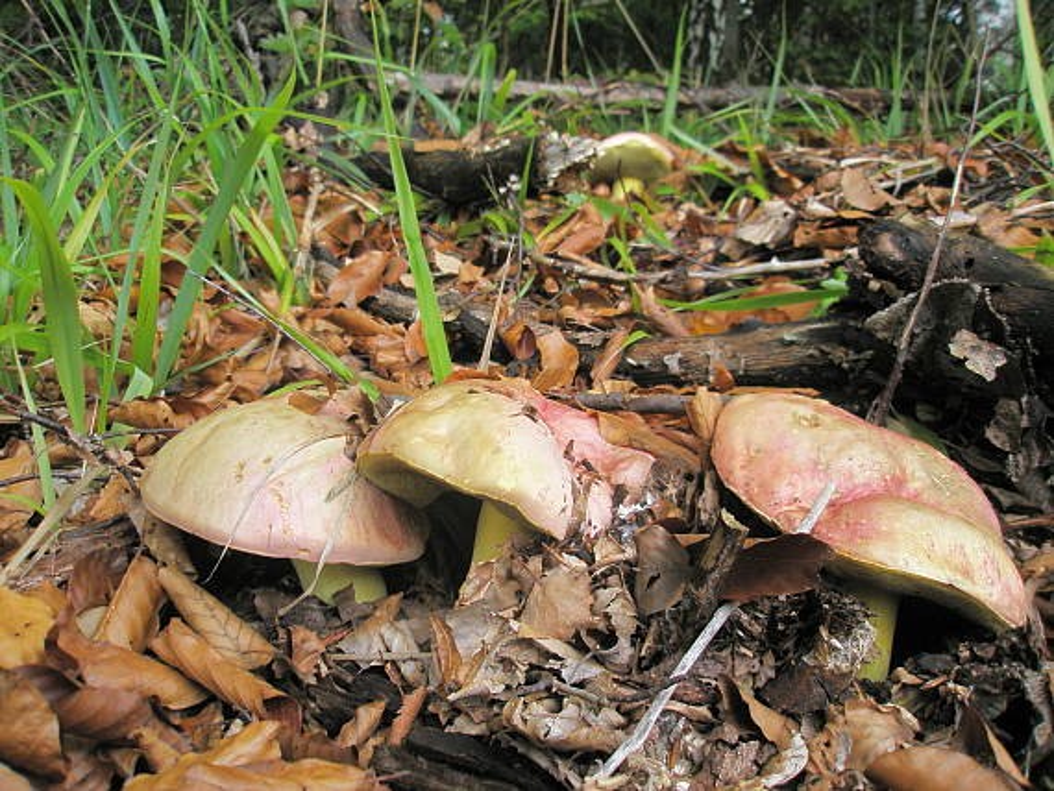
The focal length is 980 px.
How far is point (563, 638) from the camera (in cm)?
34.6
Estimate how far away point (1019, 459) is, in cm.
42.3
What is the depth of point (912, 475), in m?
0.35
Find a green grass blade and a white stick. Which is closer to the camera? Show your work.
Green grass blade: at (411, 235), depth ≈ 44.3 cm
White stick: at (666, 693), depth ≈ 32.3 cm
Comparison: 32.3 < 44.3
Closer to the camera: white stick
